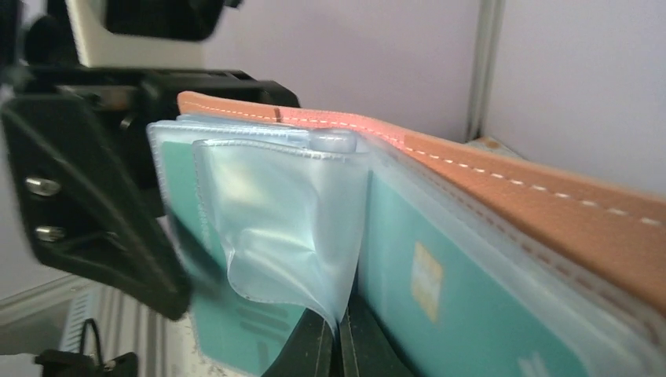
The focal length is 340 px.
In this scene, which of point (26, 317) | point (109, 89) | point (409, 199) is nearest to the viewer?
point (409, 199)

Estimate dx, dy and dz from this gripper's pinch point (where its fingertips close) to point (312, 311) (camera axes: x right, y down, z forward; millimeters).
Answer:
(-7, -6, -16)

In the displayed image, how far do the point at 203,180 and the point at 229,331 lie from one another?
0.168ft

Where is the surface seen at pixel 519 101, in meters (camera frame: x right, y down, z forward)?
(0.349, -0.170, 0.632)

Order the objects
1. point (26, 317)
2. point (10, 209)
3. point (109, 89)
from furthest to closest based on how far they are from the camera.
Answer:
point (26, 317) > point (10, 209) > point (109, 89)

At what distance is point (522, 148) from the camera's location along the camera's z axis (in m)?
0.667

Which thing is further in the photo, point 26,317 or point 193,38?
point 26,317

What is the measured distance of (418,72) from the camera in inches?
24.80

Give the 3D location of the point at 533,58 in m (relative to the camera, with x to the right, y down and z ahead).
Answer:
(0.339, -0.226, 0.568)

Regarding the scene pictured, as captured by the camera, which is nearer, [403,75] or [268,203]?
[268,203]

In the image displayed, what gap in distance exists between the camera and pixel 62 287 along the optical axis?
0.597m

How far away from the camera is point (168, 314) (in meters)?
0.099

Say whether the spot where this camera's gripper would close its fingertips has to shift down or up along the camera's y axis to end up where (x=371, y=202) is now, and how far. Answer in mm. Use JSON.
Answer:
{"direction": "up", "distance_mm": 32}

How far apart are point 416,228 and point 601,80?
0.579 m

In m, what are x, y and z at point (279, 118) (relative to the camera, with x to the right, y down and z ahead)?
(-0.014, -0.019, 0.087)

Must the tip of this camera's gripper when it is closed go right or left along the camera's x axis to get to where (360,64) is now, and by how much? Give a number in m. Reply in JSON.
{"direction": "right", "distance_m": 0.042}

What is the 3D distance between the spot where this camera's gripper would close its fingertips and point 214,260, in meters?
0.040

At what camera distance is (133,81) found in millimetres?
140

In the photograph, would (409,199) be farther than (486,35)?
No

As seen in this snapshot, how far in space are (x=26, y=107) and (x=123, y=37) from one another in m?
0.049

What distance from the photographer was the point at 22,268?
57.2 centimetres

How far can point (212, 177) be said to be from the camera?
0.282 ft

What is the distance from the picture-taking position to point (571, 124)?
0.549 m

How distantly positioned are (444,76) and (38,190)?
0.668 meters

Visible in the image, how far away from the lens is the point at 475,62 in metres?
0.661

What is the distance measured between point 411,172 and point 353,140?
0.016 metres

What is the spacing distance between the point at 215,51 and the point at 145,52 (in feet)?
1.238
